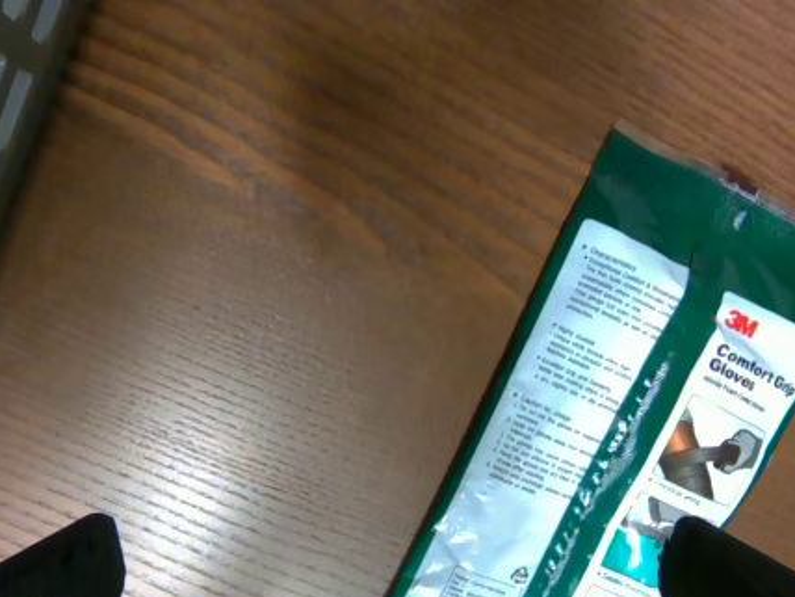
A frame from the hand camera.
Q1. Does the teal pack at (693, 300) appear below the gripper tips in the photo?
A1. No.

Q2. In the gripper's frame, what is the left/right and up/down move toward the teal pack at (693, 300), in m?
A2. 0.131 metres right, 0.026 metres down.

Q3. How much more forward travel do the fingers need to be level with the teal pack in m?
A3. 0.166 metres.

